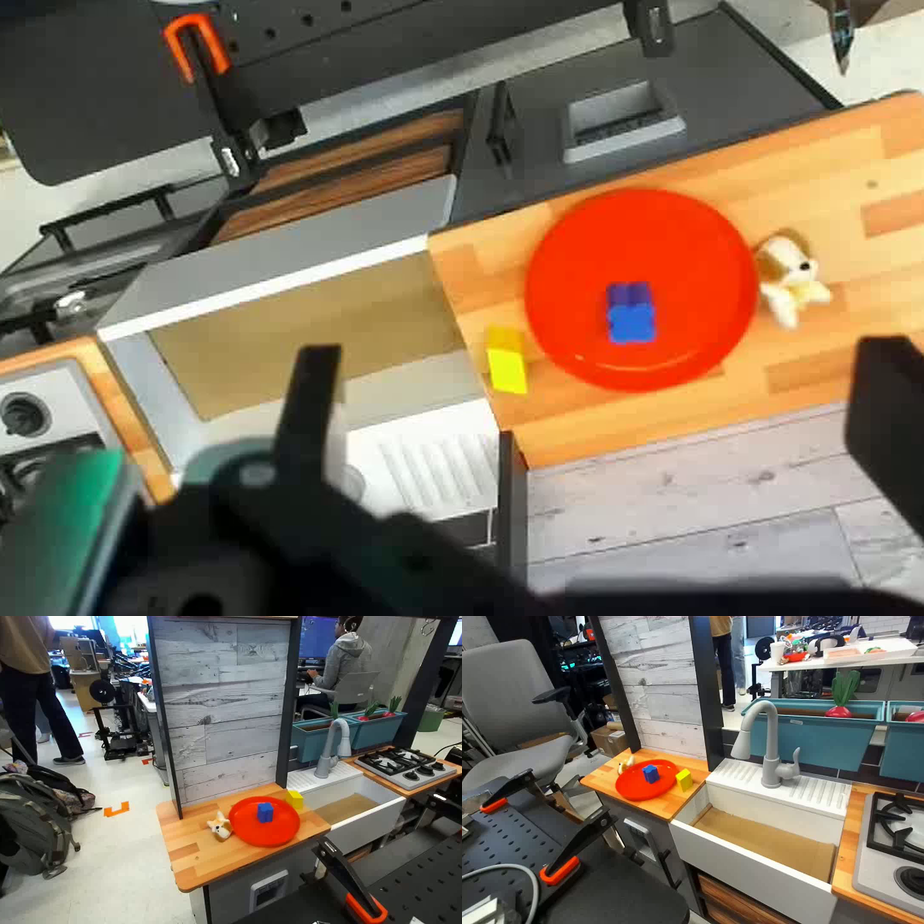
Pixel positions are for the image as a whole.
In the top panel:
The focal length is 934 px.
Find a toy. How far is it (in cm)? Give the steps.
Location: (789, 279)
Edge pixels: (767, 239), (805, 309)
Size in pixels = √((805 - 767)² + (309 - 239)²) = 80 px
Actual size ≈ 6.7 cm
Depth = focal length × actual size / size in pixels = 934 × 6.7 / 80 = 78.2 cm
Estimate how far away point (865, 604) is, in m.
0.097
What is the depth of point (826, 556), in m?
0.693
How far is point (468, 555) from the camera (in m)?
0.094
